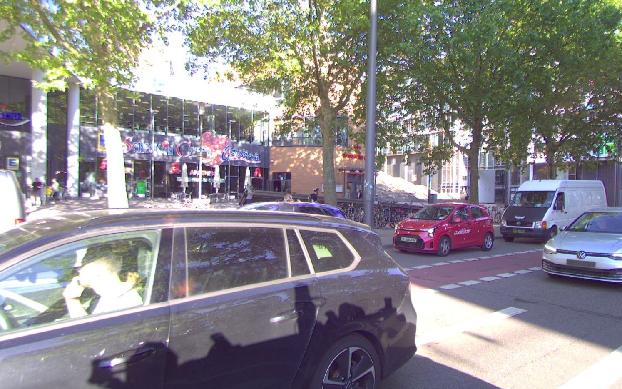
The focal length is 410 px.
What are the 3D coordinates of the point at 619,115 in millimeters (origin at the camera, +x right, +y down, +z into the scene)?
(21518, -5281, 27884)

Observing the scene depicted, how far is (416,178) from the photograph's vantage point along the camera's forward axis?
7757 cm

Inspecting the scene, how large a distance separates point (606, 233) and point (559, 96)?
22045 mm

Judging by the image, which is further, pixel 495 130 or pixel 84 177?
pixel 84 177

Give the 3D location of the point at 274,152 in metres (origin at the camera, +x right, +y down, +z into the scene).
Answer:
(-4.01, -4.53, 46.60)

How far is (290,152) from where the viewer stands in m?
45.7

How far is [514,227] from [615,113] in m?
19.1

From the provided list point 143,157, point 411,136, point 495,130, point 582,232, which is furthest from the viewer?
point 143,157

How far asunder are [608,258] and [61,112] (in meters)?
38.8

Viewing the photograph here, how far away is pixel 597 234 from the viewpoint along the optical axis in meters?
7.44

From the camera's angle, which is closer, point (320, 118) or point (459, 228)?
point (459, 228)

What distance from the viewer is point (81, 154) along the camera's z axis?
36.5 metres

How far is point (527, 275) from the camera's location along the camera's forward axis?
8271mm

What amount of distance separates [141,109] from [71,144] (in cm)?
1410

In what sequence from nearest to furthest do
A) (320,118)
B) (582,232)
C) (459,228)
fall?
1. (582,232)
2. (459,228)
3. (320,118)

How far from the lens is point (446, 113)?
24731 mm

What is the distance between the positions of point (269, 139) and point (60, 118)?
19781 mm

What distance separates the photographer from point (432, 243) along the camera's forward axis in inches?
441

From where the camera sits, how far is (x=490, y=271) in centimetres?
865

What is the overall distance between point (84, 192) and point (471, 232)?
113ft

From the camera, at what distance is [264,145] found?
4657 centimetres

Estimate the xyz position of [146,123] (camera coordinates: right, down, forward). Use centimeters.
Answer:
(-1591, -662, 4090)

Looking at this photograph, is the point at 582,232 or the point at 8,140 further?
the point at 8,140
